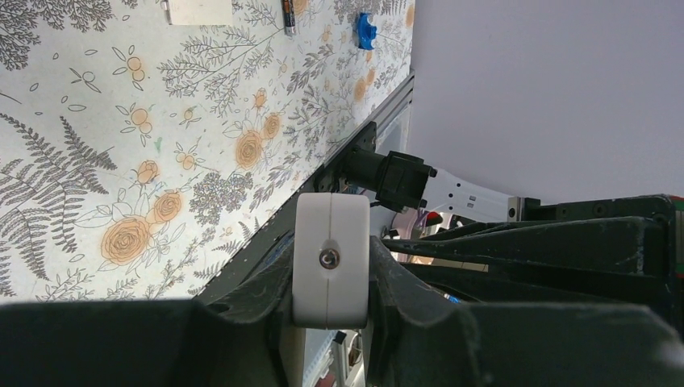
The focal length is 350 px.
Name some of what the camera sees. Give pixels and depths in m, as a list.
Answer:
- remote control (331, 258): 0.097 m

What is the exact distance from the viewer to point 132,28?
0.230 m

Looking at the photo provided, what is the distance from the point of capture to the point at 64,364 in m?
0.030

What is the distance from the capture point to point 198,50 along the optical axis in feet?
0.914

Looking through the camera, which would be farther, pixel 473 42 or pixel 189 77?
pixel 473 42

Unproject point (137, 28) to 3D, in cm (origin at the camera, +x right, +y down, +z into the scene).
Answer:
(-14.0, -11.4, 23.2)

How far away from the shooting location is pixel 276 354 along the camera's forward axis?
67 mm

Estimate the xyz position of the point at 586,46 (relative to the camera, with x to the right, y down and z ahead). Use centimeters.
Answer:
(41.9, -26.0, 59.1)

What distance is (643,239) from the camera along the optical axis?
4.83 inches

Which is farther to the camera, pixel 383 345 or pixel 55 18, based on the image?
pixel 55 18

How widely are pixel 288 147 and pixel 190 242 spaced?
165 mm

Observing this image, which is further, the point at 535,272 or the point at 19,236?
the point at 19,236

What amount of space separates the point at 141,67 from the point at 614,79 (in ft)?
2.369

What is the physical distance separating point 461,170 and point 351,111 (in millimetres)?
426

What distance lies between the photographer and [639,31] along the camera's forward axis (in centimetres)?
54.8

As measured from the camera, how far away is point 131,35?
0.757ft

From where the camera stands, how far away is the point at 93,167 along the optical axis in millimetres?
235

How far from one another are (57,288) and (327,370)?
2.536ft
